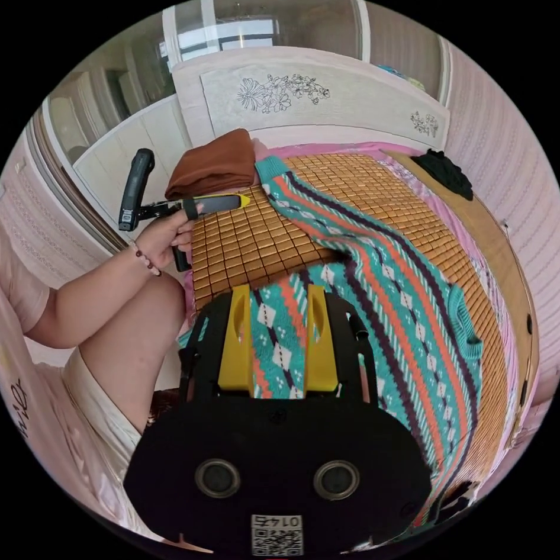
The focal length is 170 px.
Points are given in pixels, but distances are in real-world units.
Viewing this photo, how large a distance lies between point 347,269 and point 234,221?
1.023 ft

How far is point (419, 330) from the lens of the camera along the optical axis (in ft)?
0.801

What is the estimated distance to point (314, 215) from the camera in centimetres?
40.9

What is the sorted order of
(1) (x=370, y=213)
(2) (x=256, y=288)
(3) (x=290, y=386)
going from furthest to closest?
(1) (x=370, y=213)
(2) (x=256, y=288)
(3) (x=290, y=386)

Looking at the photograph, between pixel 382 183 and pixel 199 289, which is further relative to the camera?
pixel 382 183

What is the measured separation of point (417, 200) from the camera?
479mm

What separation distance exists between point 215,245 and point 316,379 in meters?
0.390

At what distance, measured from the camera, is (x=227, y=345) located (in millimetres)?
73

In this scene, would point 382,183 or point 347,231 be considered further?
point 382,183

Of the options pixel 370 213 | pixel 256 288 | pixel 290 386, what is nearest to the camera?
pixel 290 386

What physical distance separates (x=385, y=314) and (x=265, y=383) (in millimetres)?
240

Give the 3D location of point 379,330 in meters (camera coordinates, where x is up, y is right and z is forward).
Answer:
(-0.086, 0.173, 0.251)

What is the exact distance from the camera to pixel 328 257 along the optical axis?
35.5 cm

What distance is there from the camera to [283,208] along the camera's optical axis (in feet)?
1.390

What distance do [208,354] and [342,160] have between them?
32.67 inches

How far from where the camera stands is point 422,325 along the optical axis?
246 mm

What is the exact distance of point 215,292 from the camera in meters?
0.321

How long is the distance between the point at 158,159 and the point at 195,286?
89.8cm

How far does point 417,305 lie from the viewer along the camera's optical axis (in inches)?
10.26

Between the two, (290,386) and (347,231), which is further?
(347,231)

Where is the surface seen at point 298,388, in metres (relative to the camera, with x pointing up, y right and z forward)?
(-0.169, 0.029, 0.228)

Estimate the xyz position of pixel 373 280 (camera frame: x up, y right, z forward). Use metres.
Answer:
(0.000, 0.181, 0.292)

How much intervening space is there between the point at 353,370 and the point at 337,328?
0.024 meters
